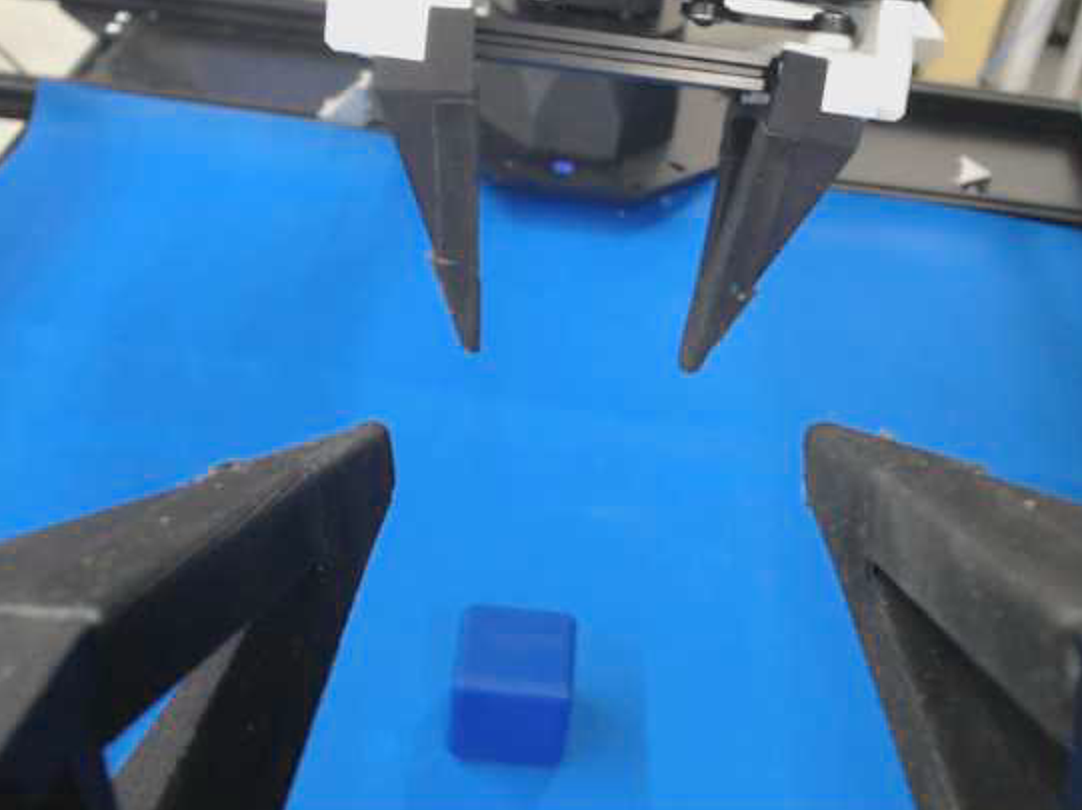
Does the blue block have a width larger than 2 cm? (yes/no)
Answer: yes
